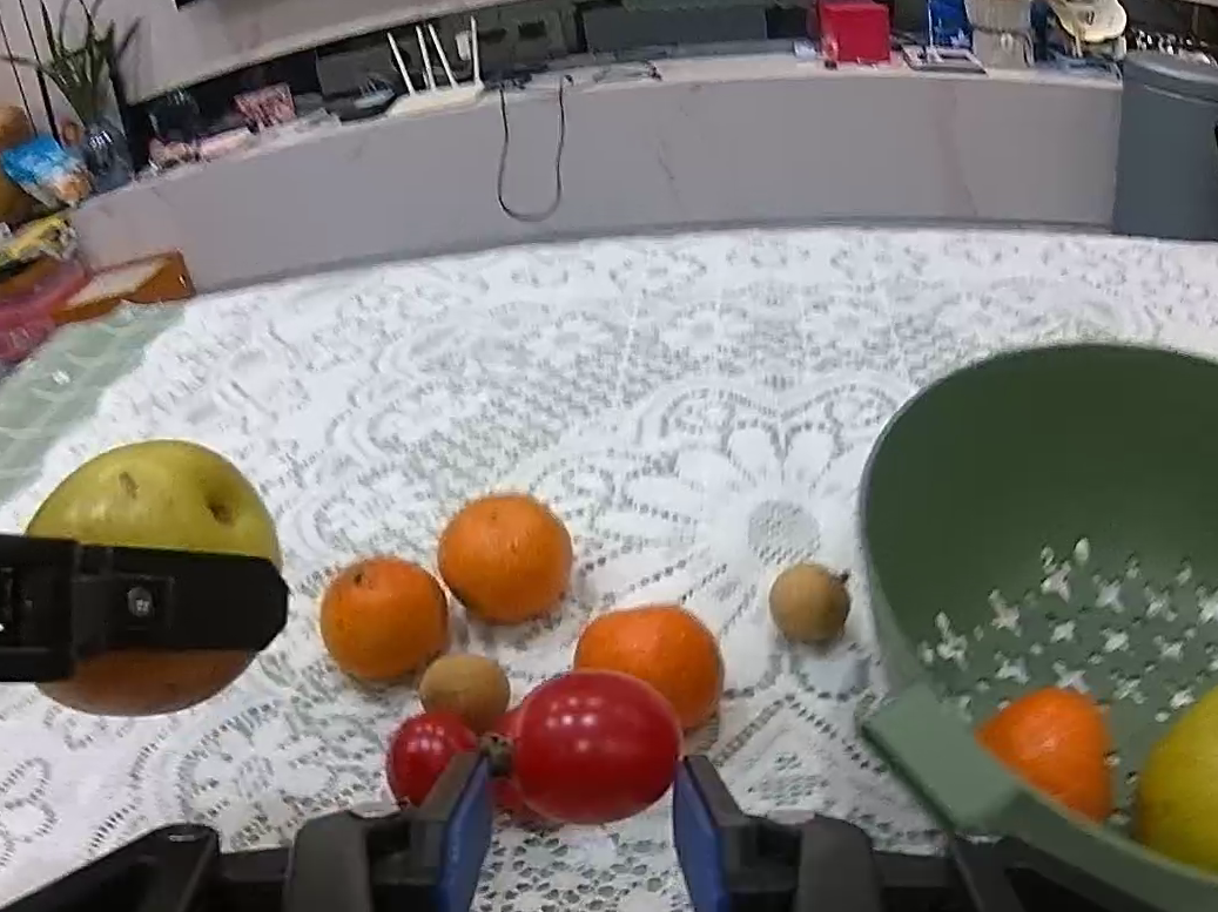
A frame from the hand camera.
If this photo were flipped top-to-bottom, would the orange at pixel x=1045, y=747 appear to the left or right of the red tomato at pixel x=596, y=747?
Answer:
Right
Sweeping the red tomato at pixel x=596, y=747 farther from the orange at pixel x=1045, y=747: fingers go on which side of the red tomato at pixel x=596, y=747, left or right, in the camera view?
Answer:
Right
If the green colander bowl at pixel x=1186, y=436 were slid sideways to the nearer side edge of the photo, which edge would it reach, right or left?
Answer:
Right
Which side of centre would the green colander bowl at pixel x=1186, y=436 appear on in a copy of this photo wrongly mirrored left-to-right once, right or left?
Answer:
Left
